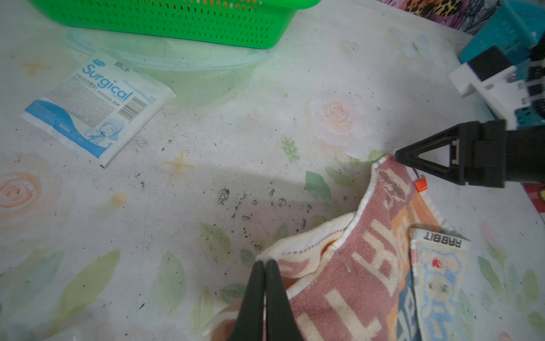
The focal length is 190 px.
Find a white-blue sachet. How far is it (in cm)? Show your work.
Location: (97, 103)
Endpoints: (69, 75), (131, 138)
Apparent span = √((131 - 69)² + (138 - 75)²) = 88 px
True span ≈ 9.4 cm
Depth = focal length × true span / apparent span = 190 × 9.4 / 88 = 20.3 cm
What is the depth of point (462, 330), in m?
0.242
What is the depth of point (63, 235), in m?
0.171
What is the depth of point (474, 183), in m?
0.216
